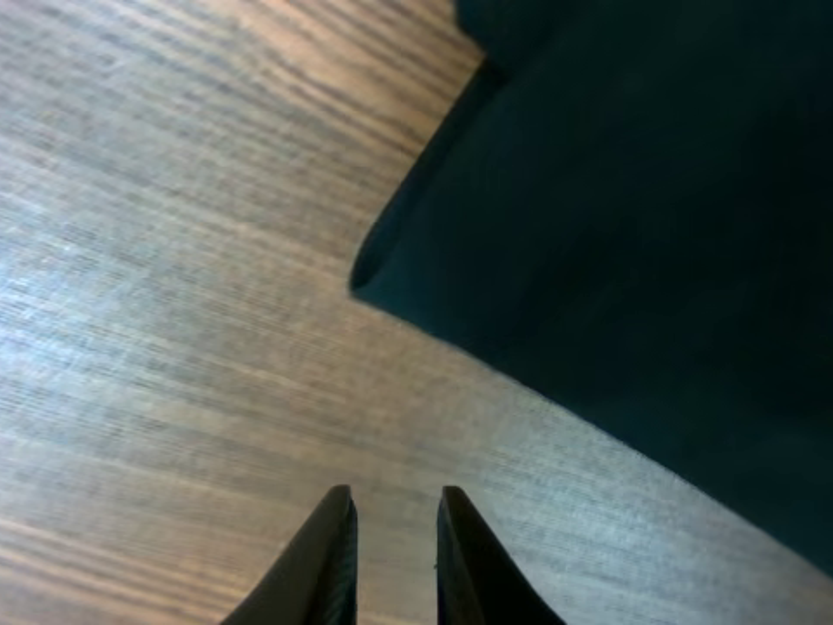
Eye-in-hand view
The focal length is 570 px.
| claw alignment to the dark fabric seen at x=665, y=231 | right 53 mm / up 38 mm |
| fingertips to the dark fabric seen at x=665, y=231 along approach axis | 36 mm |
